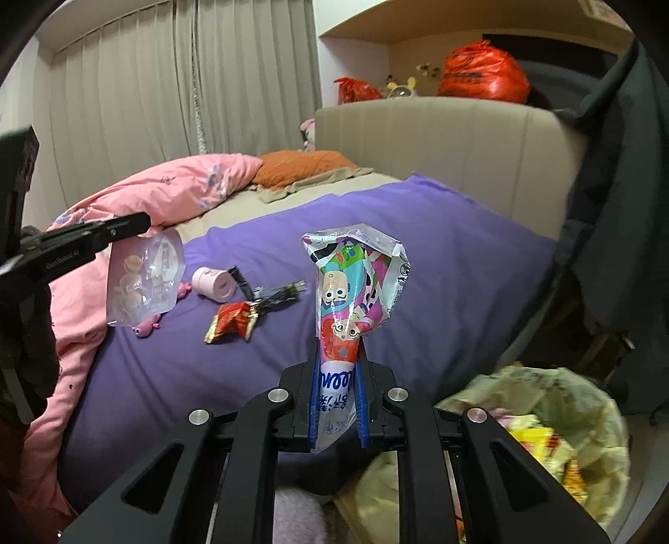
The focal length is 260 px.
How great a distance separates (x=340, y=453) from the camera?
0.217 metres

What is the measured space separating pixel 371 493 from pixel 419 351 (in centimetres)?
17.0

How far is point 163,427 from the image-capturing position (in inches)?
8.02

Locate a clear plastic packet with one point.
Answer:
(142, 280)

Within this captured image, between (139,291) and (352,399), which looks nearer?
(352,399)

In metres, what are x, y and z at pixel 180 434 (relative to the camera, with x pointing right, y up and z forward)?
(-0.042, -0.042, 0.052)

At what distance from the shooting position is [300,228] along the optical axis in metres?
0.594

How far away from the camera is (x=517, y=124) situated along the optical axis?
1.515ft

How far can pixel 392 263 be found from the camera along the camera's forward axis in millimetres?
127

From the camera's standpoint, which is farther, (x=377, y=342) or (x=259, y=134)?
(x=259, y=134)

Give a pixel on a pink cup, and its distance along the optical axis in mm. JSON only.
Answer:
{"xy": [215, 285], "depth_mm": 385}

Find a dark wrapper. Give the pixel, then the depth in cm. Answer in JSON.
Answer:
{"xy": [276, 295], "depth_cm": 36.3}

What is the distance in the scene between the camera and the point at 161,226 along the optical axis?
2.312ft

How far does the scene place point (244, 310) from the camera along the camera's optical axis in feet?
1.069

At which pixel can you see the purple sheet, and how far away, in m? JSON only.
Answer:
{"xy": [460, 260], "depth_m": 0.414}

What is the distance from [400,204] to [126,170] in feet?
6.917

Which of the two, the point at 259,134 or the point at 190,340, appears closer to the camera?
the point at 190,340

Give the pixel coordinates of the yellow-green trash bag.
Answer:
[585,402]

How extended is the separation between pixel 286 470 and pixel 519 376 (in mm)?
253

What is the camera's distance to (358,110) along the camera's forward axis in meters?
1.021

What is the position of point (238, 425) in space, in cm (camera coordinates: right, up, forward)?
(-2.7, -4.0, 6.0)

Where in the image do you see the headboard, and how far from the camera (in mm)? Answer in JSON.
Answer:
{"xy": [439, 138], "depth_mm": 715}

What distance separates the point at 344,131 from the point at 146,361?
1285mm
